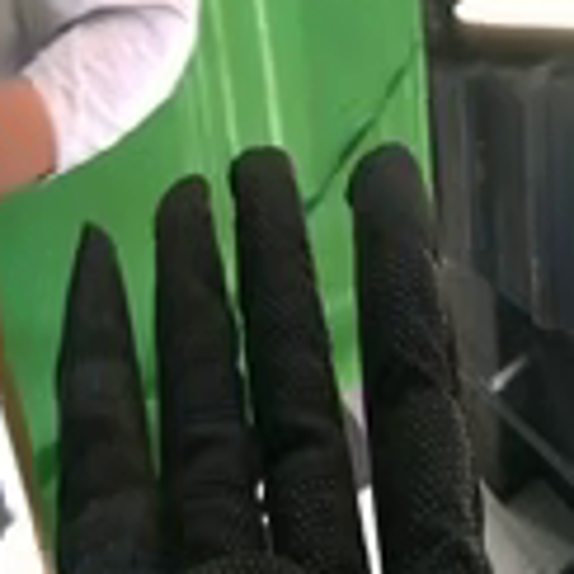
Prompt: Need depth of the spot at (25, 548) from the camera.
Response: 0.453 metres

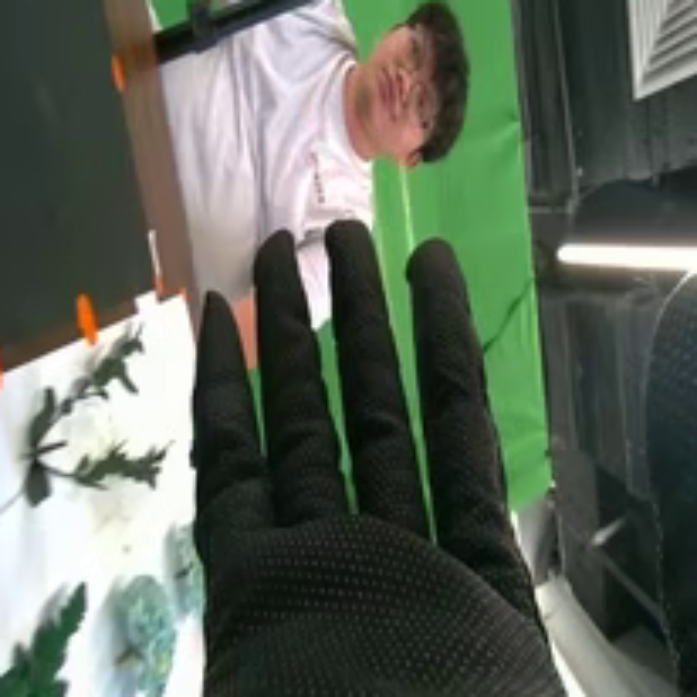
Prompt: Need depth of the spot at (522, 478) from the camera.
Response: 1.608 metres

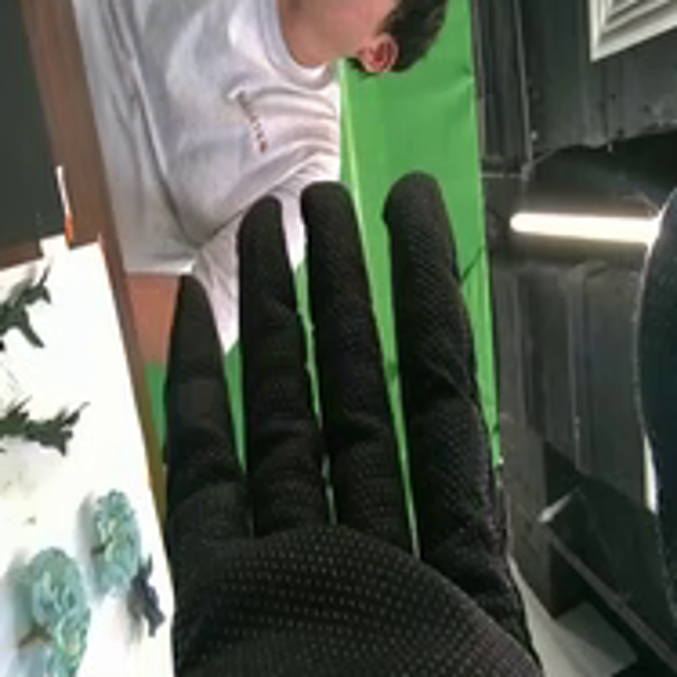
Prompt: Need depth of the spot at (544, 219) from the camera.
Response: 2.436 metres

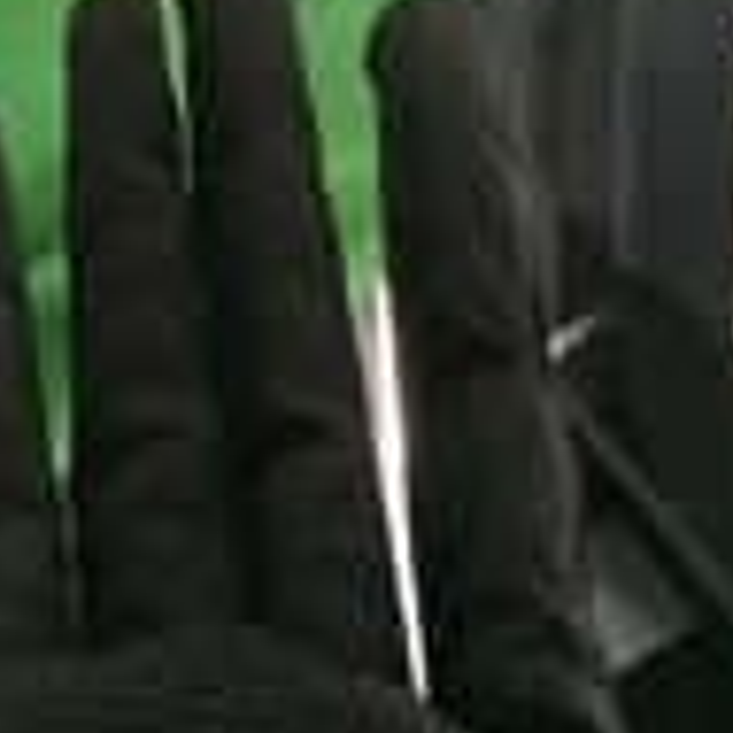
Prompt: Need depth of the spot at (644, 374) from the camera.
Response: 3.245 metres

